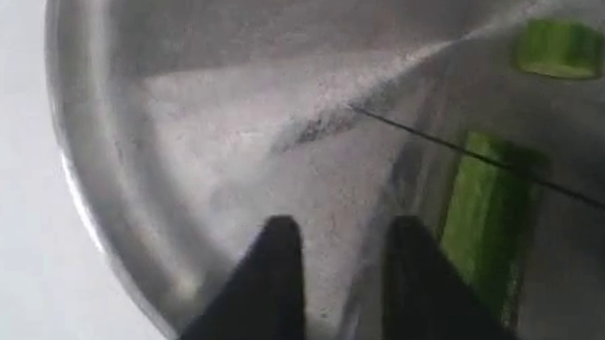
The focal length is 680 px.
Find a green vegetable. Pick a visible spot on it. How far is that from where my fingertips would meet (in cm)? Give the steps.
Where the fingertips would meet: at (343, 266), depth ≈ 12.0 cm
Green vegetable: at (554, 47), depth ≈ 22.7 cm
Ahead = object depth − fingertip depth = 22.7 − 12.0 = 10.7 cm
Right of the fingertips ≈ 7.2 cm
Down from the fingertips ≈ -4.4 cm
Total distance = √(ahead² + right² + down²) = √(10.7² + 7.2² + (-4.4)²) = 13.6 cm
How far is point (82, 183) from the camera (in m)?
0.228
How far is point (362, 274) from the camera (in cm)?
22.5
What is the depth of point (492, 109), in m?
0.229
